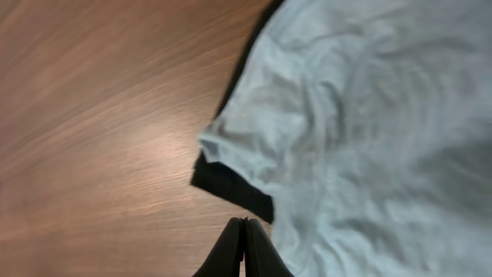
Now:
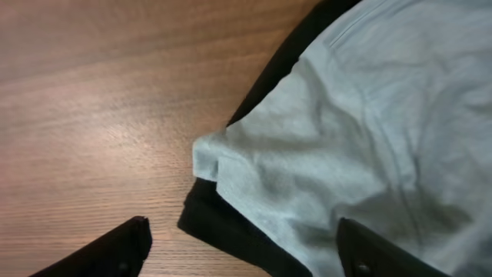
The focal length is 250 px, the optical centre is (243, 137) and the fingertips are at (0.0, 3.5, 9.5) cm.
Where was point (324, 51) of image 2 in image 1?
[269, 40]
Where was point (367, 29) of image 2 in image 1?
[297, 17]
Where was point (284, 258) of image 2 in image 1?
[255, 196]
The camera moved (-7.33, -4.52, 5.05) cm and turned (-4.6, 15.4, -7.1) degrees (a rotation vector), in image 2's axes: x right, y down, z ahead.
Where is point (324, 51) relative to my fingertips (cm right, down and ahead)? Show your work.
In image 1: (269, 40)
Lens distortion: small
Corrected for the turn = (269, 40) rotated by (4.6, -15.4, 7.1) degrees = (215, 16)
Disparity in x = 215 - 324 = -109 px
Pixels from centre = 215 - 243 = -28 px
Depth = (focal length · move right - pixels from centre · move ahead) / disparity = (250 · (-7.33) - (-28) · 5.05) / (-109) = (-1832.5 - (-141.4)) / (-109) = -1691.1 / (-109) = 15.5 cm
Right of the camera = (x - centre x) · depth / focal length = (324 - 243) · 15.5 / 250 = 5.0 cm
Down from the camera = (y - centre y) · depth / focal length = (51 - 137) · 15.5 / 250 = -5.3 cm
From the fingertips = (right, down, depth) - fingertips = (5.0, -5.3, 15.5) - (0.0, 3.5, 9.5) = (5.0, -8.8, 6.0) cm
Would the fingertips close on that exact spot? no
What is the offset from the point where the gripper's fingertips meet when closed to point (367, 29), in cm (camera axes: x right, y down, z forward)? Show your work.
In image 1: (297, 17)
Lens distortion: small
Corrected for the turn = (297, 17) rotated by (4.6, -15.4, 7.1) degrees = (246, -1)
Disparity in x = 246 - 367 = -121 px
Pixels from centre = 246 - 243 = 3 px
Depth = (focal length · move right - pixels from centre · move ahead) / disparity = (250 · (-7.33) - 3 · 5.05) / (-121) = (-1832.5 - 15.15) / (-121) = -1847.65 / (-121) = 15.3 cm
Right of the camera = (x - centre x) · depth / focal length = (367 - 243) · 15.3 / 250 = 7.6 cm
Down from the camera = (y - centre y) · depth / focal length = (29 - 137) · 15.3 / 250 = -6.6 cm
From the fingertips = (right, down, depth) - fingertips = (7.6, -6.6, 15.3) - (0.0, 3.5, 9.5) = (7.6, -10.1, 5.8) cm
Would the fingertips close on that exact spot? no
